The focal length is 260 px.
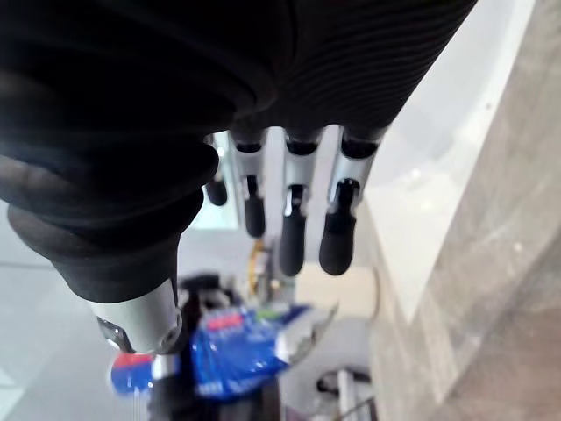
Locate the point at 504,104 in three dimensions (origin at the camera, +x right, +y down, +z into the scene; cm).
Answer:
(12.4, -6.2, 14.2)

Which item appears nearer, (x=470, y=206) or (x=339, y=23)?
(x=339, y=23)

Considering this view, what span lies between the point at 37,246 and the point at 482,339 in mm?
236

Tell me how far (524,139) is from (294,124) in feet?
0.404

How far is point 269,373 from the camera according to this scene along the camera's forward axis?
0.503 ft

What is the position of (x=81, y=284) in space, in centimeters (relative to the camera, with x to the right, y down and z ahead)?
(-4.4, 1.5, 6.1)

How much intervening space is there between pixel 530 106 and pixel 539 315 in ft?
0.393

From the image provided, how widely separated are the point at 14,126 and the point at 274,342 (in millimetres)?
154

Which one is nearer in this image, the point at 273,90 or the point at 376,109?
the point at 273,90

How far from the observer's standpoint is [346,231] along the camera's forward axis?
0.134m

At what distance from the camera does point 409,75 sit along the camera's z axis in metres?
0.065

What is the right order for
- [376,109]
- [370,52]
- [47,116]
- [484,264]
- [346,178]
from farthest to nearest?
[484,264], [346,178], [376,109], [370,52], [47,116]

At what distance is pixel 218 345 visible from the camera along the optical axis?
0.597ft

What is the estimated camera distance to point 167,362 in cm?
18.7

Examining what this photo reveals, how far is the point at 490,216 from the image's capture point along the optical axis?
0.152 meters

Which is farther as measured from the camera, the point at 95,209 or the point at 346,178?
the point at 346,178

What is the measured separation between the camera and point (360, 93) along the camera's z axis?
0.229 feet

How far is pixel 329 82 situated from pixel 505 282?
155 millimetres

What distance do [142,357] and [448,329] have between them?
0.229m

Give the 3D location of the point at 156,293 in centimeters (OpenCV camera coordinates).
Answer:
(-3.2, 2.0, 7.2)

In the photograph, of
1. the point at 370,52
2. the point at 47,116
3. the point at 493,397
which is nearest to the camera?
the point at 47,116

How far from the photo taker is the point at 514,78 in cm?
13.3

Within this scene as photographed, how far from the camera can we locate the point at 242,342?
0.568ft
